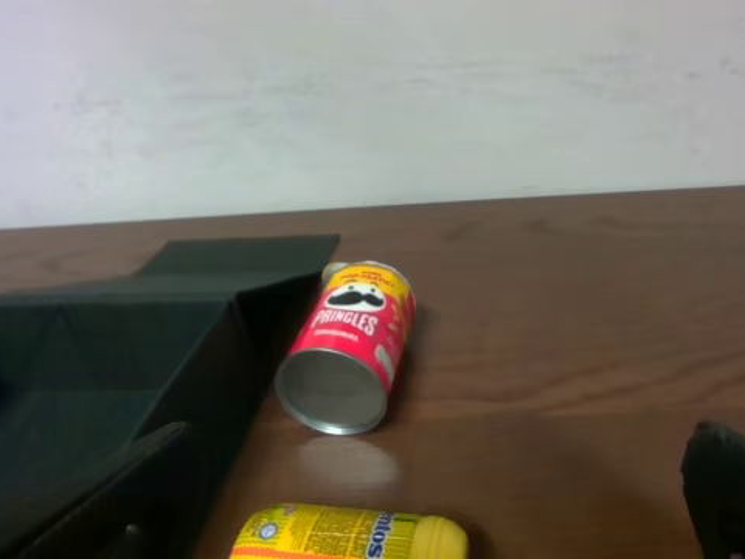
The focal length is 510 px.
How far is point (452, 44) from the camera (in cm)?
51.1
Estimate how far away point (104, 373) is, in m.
0.34
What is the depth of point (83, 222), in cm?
63.6
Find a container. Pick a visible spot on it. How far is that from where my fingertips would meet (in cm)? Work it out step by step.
Where the fingertips would meet: pixel (435, 462), depth ≈ 9.5 cm
Container: pixel (294, 530), depth ≈ 20.1 cm
Ahead = object depth − fingertip depth = 20.1 − 9.5 = 10.6 cm
Right of the fingertips ≈ -5.7 cm
Down from the fingertips ≈ 6.6 cm
Straight-line distance = √(ahead² + right² + down²) = √(10.6² + (-5.7)² + 6.6²) = 13.7 cm
